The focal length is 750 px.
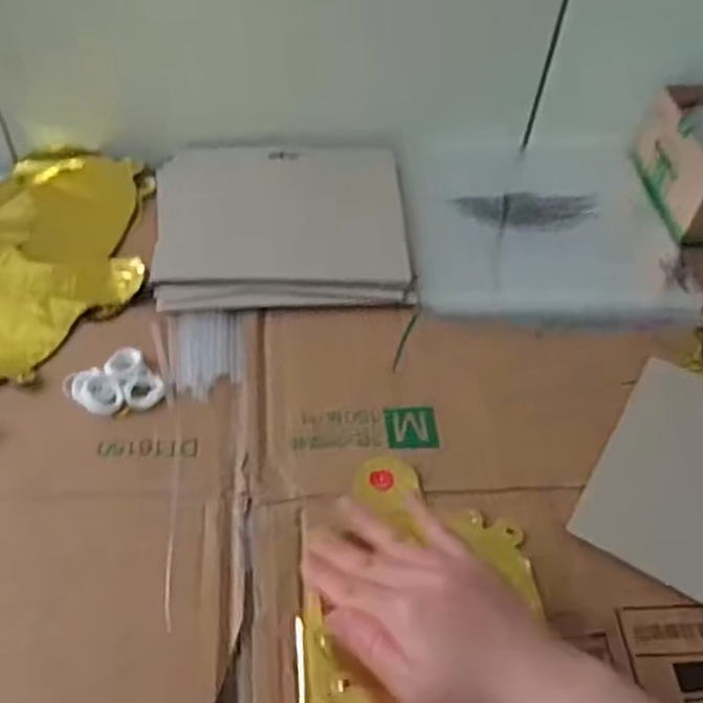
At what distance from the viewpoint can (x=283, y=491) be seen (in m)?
0.460

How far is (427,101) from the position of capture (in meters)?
0.710

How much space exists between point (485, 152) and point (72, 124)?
386mm

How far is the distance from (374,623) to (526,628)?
0.237ft

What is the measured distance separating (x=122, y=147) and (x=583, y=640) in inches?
22.10

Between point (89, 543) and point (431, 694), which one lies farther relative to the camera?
point (89, 543)

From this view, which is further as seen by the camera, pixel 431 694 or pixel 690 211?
pixel 690 211

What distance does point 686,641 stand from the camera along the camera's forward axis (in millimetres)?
422

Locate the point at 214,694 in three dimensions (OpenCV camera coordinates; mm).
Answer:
(-73, 181, 387)

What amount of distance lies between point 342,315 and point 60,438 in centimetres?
21.7

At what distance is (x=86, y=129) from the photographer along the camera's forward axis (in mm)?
680

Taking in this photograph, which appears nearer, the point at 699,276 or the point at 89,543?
the point at 89,543

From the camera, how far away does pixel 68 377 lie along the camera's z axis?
19.42 inches

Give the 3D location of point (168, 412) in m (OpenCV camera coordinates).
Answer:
(-0.123, 0.041, 0.492)

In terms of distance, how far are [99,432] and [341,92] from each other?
16.14 inches

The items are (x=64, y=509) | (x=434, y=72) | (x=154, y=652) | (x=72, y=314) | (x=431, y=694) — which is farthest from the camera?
(x=434, y=72)

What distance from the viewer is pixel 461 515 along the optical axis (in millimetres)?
457

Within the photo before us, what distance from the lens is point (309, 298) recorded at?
0.566 m

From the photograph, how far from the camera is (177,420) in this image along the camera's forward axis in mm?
489

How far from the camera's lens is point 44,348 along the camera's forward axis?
51.7cm

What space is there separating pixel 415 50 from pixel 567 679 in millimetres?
549

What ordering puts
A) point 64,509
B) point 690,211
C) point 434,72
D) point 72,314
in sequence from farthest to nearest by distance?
point 434,72 > point 690,211 > point 72,314 > point 64,509

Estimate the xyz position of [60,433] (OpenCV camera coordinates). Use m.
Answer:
(-0.190, 0.053, 0.473)
